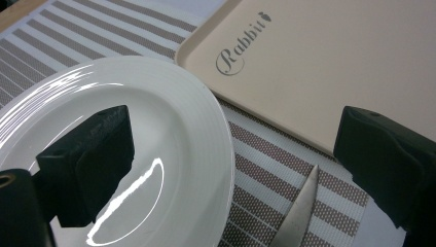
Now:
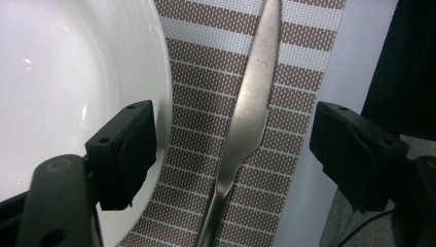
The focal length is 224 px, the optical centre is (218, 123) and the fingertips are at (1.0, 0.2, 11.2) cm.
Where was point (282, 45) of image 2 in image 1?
[313, 217]
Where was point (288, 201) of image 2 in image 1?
out of view
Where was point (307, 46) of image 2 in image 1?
[334, 226]
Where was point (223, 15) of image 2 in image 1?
[272, 179]
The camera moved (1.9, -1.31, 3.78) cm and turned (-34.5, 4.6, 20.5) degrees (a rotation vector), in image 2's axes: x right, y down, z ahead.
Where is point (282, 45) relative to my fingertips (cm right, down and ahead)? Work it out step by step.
Same point in image 1: (313, 217)
Lens distortion: small, but the shift is too small to rely on once the turn is undone
Depth by eye ≈ 12.6 cm
Right of the camera = (x − centre x) × depth / focal length = (282 − 218) × 12.6 / 224 = 3.6 cm
Down from the camera = (y − centre y) × depth / focal length = (45 − 123) × 12.6 / 224 = -4.4 cm
From the fingertips = (right, down, depth) − fingertips = (3.6, -4.4, 12.6) − (1.0, 0.2, 11.2) = (2.6, -4.6, 1.4) cm
Between the fingers? no
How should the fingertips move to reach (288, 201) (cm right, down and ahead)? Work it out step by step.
Same point in image 1: out of view, so can't triangulate
Depth by eye ≈ 13.5 cm
Right of the camera = (x − centre x) × depth / focal length = (288 − 218) × 13.5 / 224 = 4.2 cm
Down from the camera = (y − centre y) × depth / focal length = (201 − 123) × 13.5 / 224 = 4.7 cm
From the fingertips = (right, down, depth) − fingertips = (4.2, 4.7, 13.5) − (1.0, 0.2, 11.2) = (3.2, 4.5, 2.3) cm
Between the fingers? no
